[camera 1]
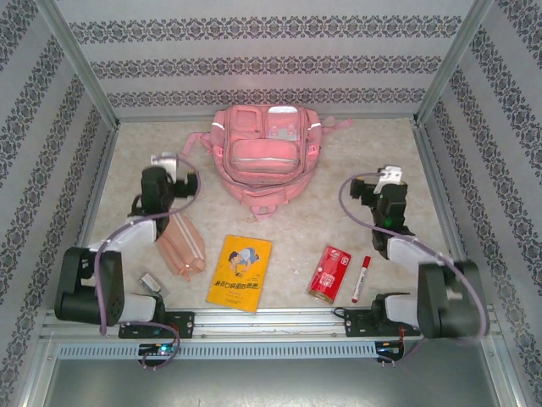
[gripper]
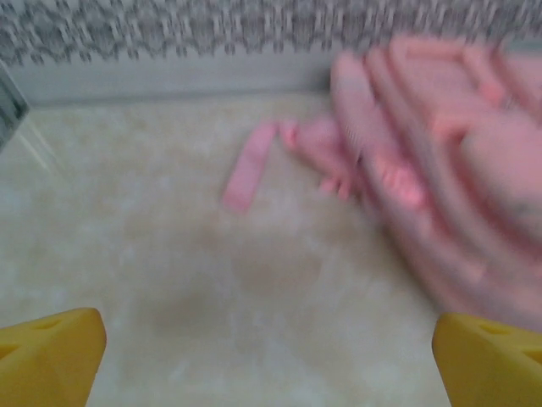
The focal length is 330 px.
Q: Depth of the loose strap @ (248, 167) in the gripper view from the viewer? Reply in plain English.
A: Along the camera's viewing axis, the loose strap @ (248, 167) in the gripper view is 33.5 cm out.
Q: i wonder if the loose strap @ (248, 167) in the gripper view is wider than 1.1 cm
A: yes
